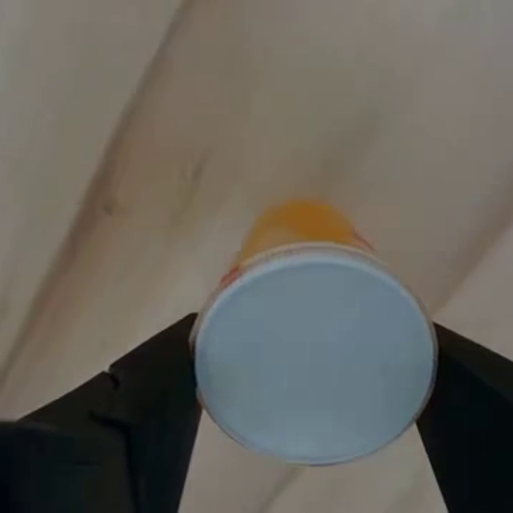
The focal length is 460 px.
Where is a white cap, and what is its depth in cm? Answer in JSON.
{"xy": [315, 349], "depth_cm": 7.5}
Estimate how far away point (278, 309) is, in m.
0.07
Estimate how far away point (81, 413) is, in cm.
6.1
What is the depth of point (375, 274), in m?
0.07
